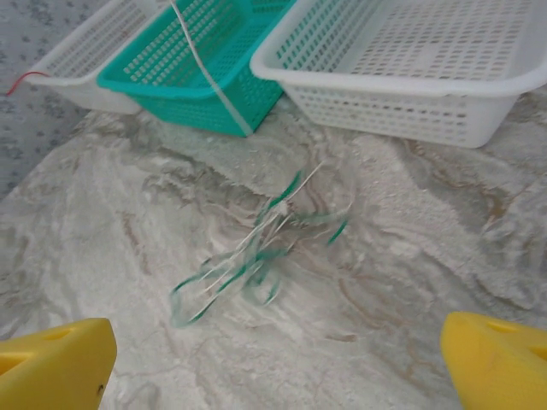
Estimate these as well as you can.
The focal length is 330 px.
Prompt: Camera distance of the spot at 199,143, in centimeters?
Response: Roughly 47.8 cm from the viewpoint.

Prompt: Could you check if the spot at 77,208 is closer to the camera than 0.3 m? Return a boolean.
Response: False

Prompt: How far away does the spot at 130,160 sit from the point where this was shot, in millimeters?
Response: Looks like 517 mm.

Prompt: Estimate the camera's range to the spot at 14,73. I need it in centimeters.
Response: Somewhere near 61.6 cm.

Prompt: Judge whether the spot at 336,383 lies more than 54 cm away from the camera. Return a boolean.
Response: False

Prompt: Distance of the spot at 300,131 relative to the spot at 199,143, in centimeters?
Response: The distance is about 15.2 cm.

